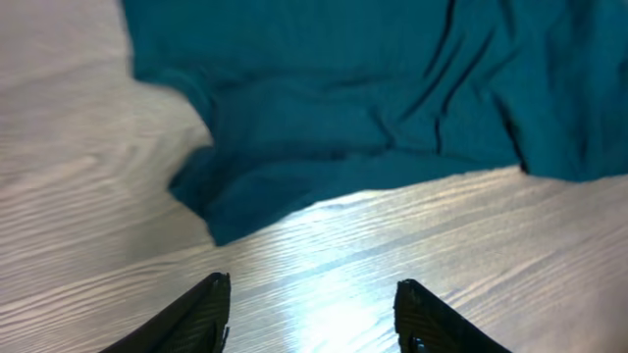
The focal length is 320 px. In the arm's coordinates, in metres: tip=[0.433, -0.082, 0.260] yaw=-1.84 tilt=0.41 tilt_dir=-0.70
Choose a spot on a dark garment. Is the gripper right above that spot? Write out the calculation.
Dark garment: pixel (356, 94)
Spot straight below the gripper: (272, 189)
Gap right in the picture ~ 0.095 m
Gap up in the picture ~ 0.105 m
Picture right, in the arm's axes = (cos(yaw), sin(yaw)) = (cos(-1.84), sin(-1.84)) = (-0.266, -0.964)
Picture up, in the arm's axes = (-sin(yaw), cos(yaw)) = (0.964, -0.266)
Move = gap right * picture right + gap up * picture up = 0.095 * (-0.266, -0.964) + 0.105 * (0.964, -0.266) = (0.076, -0.120) m
Target = tip + move = (0.433, -0.082) + (0.076, -0.120) = (0.509, -0.202) m
Distance to move = sqrt(0.076**2 + (-0.120)**2) = 0.142 m
Lined up (within 0.02 m)? 0.142 >= 0.02, so no
